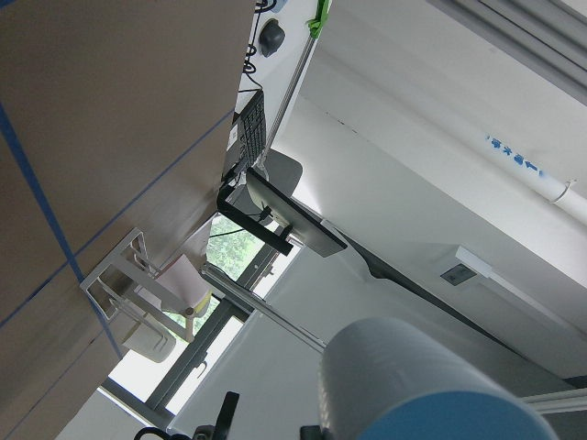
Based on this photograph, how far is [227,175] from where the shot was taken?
1.297m

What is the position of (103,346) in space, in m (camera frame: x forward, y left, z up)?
(1.015, 0.454, -0.295)

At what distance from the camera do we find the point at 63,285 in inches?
24.85

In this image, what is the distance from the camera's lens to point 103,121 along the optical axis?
471 mm

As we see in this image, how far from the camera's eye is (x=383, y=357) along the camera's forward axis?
0.681 feet

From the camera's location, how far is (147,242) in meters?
0.844

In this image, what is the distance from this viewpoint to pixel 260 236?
1301 millimetres

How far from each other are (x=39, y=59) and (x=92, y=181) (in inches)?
8.08

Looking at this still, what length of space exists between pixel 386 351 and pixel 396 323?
0.141 ft

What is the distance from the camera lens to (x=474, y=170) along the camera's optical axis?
2468 millimetres

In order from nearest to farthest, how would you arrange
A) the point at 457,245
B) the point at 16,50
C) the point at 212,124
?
the point at 16,50 → the point at 212,124 → the point at 457,245

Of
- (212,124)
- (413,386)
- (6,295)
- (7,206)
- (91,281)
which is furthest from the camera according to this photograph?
(212,124)

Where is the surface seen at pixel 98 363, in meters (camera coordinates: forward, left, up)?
(1.081, 0.496, -0.358)

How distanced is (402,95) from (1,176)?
2.382 m

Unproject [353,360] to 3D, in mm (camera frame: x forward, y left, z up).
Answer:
(222, -31, -72)

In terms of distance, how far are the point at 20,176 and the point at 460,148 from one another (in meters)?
2.451

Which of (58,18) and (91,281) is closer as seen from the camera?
(58,18)

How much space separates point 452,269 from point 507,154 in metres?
0.769

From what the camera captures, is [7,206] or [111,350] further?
[111,350]

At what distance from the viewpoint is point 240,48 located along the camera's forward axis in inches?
26.46

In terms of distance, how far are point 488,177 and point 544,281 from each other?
0.678m

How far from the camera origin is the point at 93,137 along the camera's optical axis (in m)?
0.472

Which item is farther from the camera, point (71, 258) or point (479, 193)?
point (479, 193)
